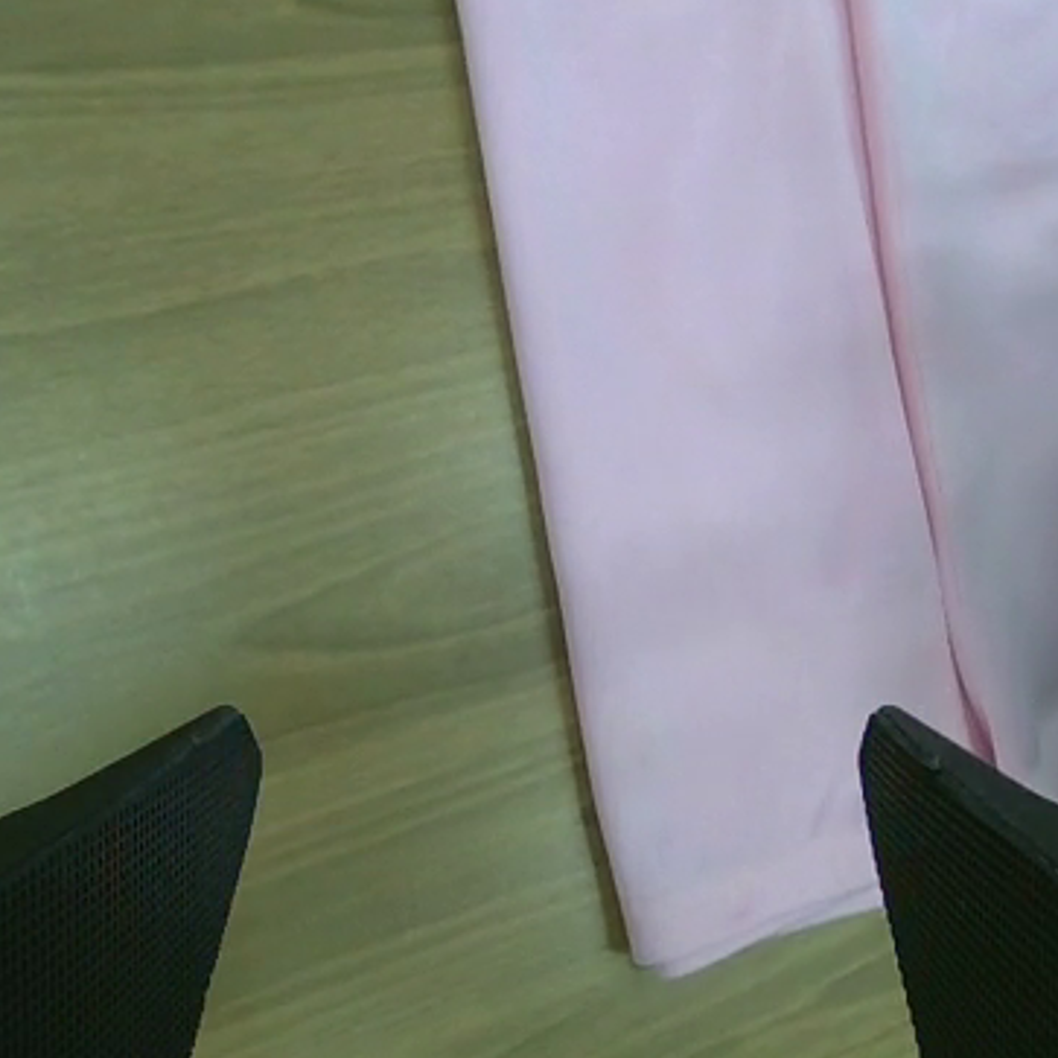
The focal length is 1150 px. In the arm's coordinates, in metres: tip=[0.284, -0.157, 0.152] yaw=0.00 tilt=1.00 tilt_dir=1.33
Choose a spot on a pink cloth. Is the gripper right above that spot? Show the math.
Pink cloth: pixel (829, 144)
Where the gripper would land: (381, 711)
Offset right in the picture ≈ 0.122 m
Offset up in the picture ≈ 0.158 m
Picture right, in the arm's axes = (cos(yaw), sin(yaw)) = (cos(0.00), sin(0.00)) = (1.000, 0.000)
Picture up, in the arm's axes = (-sin(yaw), cos(yaw)) = (0.000, 1.000)
Move = offset right × picture right + offset up × picture up = 0.122 × (1.000, 0.000) + 0.158 × (0.000, 1.000) = (0.122, 0.158) m
Goal = tip + move = (0.284, -0.157) + (0.122, 0.158) = (0.406, 0.001) m
Distance to move = √(0.122² + 0.158²) = 0.200 m
Lined up (within 0.02 m)? 0.200 ≥ 0.02, so no
